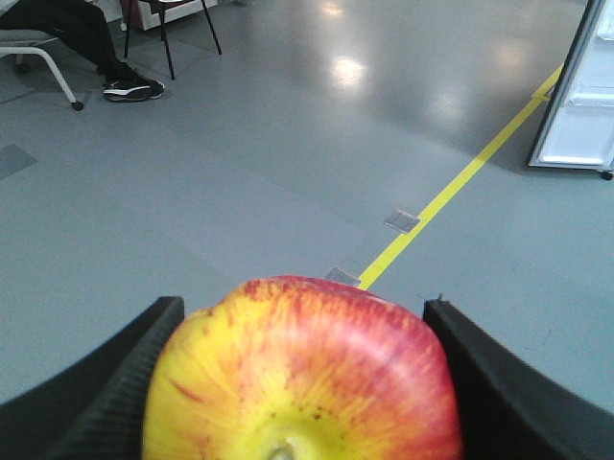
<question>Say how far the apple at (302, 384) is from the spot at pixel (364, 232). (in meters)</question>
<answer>About 1.80 m, straight-line.</answer>
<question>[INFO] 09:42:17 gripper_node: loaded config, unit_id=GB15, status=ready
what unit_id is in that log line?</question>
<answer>The unit_id is GB15.</answer>
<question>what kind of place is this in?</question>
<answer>It's an indoor space with a smooth grey floor.</answer>
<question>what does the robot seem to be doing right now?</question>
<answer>It seems to be holding a piece of fruit in its gripper.</answer>
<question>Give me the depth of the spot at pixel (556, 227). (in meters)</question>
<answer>Around 1.90 m.</answer>
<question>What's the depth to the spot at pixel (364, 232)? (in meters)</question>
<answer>The depth is 1.88 m.</answer>
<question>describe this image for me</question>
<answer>A red and yellow fruit that looks like an apple sits between dark gripper fingers, above a grey floor with a yellow line, with a seated person's legs and some chair legs in the background.</answer>
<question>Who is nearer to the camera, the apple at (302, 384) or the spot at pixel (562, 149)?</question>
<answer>Should be the apple at (302, 384).</answer>
